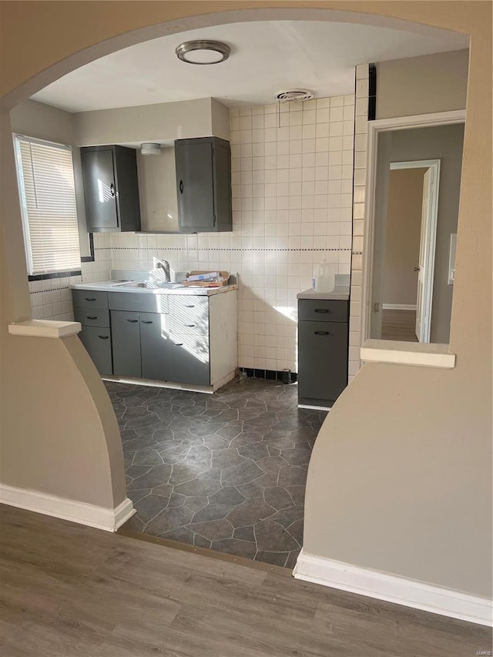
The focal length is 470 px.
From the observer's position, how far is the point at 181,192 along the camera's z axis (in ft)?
13.6

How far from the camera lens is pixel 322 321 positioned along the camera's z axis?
11.8 feet

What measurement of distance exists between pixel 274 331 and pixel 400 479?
275cm

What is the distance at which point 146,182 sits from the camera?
4.61m

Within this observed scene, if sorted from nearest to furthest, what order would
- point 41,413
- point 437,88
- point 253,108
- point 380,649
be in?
point 380,649, point 41,413, point 437,88, point 253,108

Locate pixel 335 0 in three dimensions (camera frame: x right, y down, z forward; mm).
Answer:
(280, -1034, 1479)

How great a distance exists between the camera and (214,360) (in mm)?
4086

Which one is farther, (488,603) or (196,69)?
(196,69)

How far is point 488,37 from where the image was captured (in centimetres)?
139

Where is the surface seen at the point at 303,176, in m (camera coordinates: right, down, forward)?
(0.49, -1.31, 4.05)

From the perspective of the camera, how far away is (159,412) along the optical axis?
12.2 feet

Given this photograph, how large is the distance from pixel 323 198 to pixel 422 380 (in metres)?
2.72

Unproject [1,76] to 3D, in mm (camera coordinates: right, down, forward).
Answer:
(-1057, -1089, 2029)

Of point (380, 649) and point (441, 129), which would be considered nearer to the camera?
point (380, 649)

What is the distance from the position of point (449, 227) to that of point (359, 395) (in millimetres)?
3297

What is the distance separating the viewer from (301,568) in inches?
75.4

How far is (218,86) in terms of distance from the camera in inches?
139

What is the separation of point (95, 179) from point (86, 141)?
0.35 m

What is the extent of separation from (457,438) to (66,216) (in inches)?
154

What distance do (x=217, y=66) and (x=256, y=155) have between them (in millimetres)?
1121

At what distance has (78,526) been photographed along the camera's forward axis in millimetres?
2268

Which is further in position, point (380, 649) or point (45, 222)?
point (45, 222)

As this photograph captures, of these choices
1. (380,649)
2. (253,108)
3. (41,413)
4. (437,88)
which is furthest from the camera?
(253,108)
